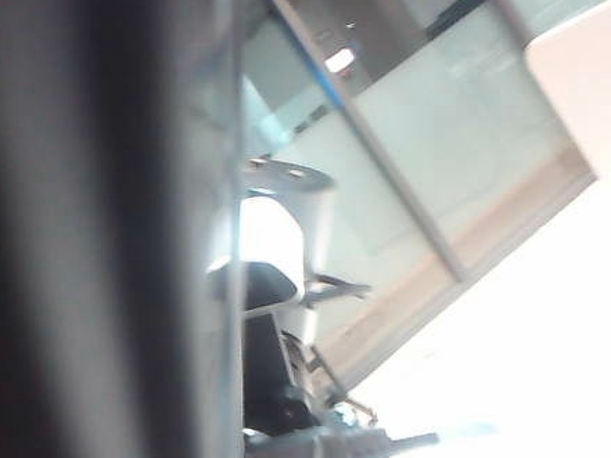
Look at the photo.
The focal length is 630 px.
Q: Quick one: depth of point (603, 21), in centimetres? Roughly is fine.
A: 81 centimetres.
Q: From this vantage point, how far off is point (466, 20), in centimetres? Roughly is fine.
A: 334 centimetres.
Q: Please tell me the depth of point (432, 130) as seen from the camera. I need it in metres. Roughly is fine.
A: 3.32 metres.
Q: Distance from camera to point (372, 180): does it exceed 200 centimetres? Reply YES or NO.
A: YES.
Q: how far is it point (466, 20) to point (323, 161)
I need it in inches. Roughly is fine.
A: 41 inches.
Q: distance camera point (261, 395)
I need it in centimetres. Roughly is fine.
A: 22 centimetres.
